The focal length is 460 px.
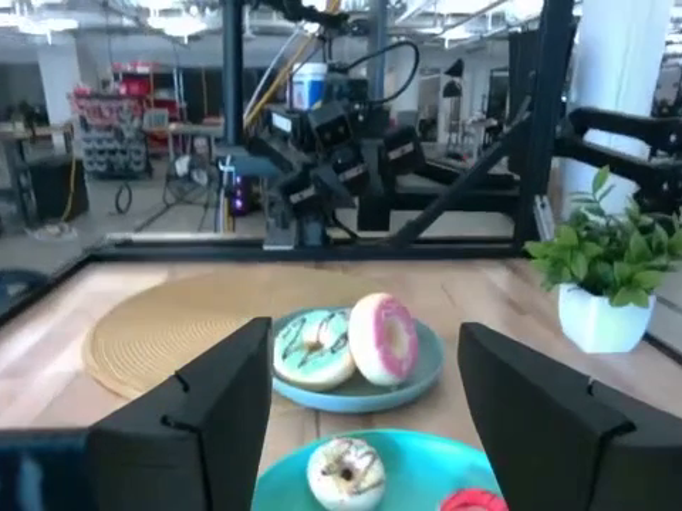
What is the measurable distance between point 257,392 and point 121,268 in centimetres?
79.4

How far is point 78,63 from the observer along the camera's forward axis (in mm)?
3873

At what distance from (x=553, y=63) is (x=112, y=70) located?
4.153 meters

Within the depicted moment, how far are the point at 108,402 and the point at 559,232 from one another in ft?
1.573

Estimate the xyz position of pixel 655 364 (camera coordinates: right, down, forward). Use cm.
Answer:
(31.6, 10.9, 46.4)

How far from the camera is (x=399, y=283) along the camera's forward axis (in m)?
0.699

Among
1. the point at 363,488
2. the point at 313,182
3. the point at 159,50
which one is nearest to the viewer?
the point at 363,488

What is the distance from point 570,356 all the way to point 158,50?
14.268 ft

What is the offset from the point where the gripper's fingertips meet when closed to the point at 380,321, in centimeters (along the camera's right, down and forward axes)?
(2.7, 3.8, 29.9)

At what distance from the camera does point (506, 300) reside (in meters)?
0.624

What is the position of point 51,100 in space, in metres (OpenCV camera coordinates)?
(-2.499, -1.343, 3.895)

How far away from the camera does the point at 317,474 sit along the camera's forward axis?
11.73 inches

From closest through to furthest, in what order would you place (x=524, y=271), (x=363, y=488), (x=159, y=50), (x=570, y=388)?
(x=570, y=388) < (x=363, y=488) < (x=524, y=271) < (x=159, y=50)

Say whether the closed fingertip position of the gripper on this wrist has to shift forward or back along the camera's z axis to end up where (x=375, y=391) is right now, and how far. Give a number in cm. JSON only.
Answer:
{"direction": "forward", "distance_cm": 31.4}

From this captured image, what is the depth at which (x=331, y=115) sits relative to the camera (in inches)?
22.34

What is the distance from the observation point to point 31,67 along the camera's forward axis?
3823mm

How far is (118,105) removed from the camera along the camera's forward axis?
3.993 meters

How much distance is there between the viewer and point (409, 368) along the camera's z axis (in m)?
0.412

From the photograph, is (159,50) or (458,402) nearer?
(458,402)

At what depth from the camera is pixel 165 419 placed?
0.197ft

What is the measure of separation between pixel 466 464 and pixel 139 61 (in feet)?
14.629

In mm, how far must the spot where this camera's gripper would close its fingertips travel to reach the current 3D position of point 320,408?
310

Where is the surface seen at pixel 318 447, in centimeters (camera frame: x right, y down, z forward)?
(-1.6, 13.5, 31.9)

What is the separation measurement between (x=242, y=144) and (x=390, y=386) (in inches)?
16.95

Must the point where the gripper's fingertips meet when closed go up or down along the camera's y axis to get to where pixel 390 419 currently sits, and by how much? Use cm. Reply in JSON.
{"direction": "down", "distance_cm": 12.2}

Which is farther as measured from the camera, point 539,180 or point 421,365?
point 539,180

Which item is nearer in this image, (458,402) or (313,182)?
(458,402)
